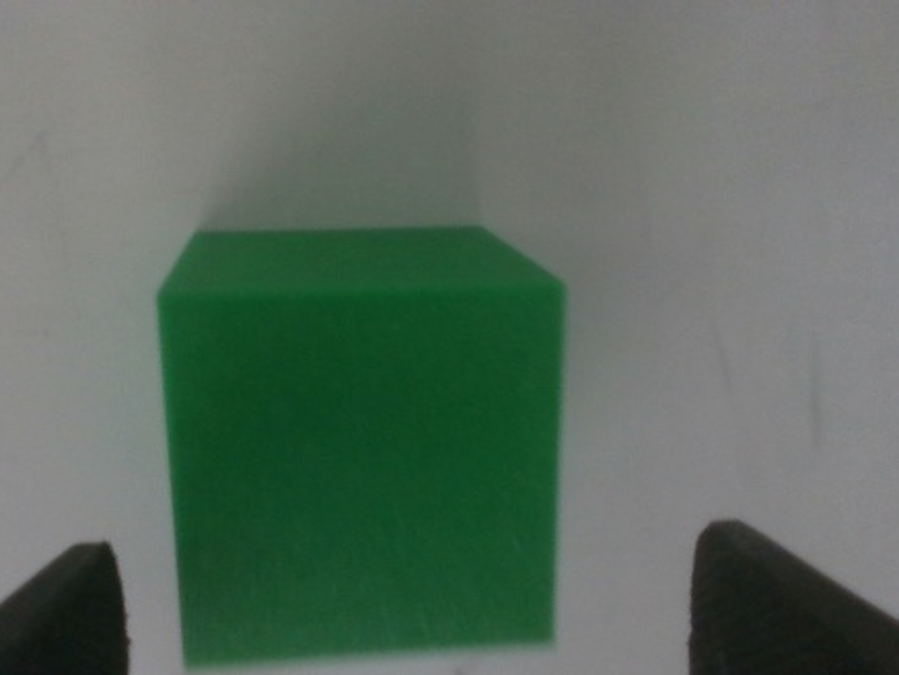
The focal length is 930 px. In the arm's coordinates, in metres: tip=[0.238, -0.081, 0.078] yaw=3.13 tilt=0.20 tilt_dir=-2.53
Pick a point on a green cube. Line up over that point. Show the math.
Green cube: at (358, 445)
Going straight down, the gripper lands at: (416, 612)
Offset right in the picture ≈ -0.006 m
Offset up in the picture ≈ 0.023 m
Picture right, in the arm's axes = (cos(yaw), sin(yaw)) = (cos(3.13), sin(3.13)) = (-1.000, 0.012)
Picture up, in the arm's axes = (-sin(yaw), cos(yaw)) = (-0.012, -1.000)
Move = offset right × picture right + offset up × picture up = -0.006 × (-1.000, 0.012) + 0.023 × (-0.012, -1.000) = (0.006, -0.023) m
Target = tip + move = (0.238, -0.081) + (0.006, -0.023) = (0.244, -0.104) m
Distance to move = √(0.006² + (-0.023)²) = 0.024 m
Lined up already (within 0.02 m)? 0.024 ≥ 0.02, so no
